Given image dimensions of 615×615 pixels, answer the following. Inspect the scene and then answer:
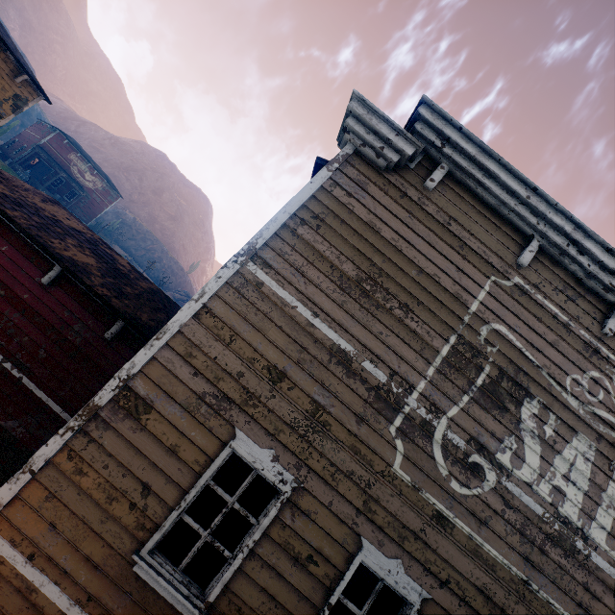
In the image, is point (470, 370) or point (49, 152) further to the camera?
point (49, 152)

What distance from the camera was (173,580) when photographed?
3311 millimetres

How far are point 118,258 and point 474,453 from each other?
928 centimetres

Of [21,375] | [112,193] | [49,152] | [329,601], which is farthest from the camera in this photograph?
[112,193]

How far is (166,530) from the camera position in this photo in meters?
3.44

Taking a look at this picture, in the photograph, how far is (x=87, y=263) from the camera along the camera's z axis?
23.3 ft

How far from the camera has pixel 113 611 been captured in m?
3.21

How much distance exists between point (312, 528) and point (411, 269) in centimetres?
366

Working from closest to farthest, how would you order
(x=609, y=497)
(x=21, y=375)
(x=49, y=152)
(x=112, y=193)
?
1. (x=609, y=497)
2. (x=21, y=375)
3. (x=49, y=152)
4. (x=112, y=193)

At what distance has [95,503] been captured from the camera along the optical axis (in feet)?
11.2

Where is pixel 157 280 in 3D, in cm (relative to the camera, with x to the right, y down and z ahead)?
(-2939, -535, 6009)

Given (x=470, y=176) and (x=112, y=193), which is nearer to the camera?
(x=470, y=176)

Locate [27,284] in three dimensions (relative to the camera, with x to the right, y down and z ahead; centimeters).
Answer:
(-588, -47, 645)

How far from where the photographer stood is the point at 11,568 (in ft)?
10.4

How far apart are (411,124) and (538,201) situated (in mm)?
2367

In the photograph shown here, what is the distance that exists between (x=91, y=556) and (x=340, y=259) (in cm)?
451

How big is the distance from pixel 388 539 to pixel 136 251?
65921 millimetres

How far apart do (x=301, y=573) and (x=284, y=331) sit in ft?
9.23

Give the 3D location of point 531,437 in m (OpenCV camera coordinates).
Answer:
(3.15, 1.83, 4.32)

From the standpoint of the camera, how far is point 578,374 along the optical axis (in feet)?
15.2

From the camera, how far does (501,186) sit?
16.2 feet

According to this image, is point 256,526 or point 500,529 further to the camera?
point 500,529

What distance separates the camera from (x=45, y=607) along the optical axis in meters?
3.13
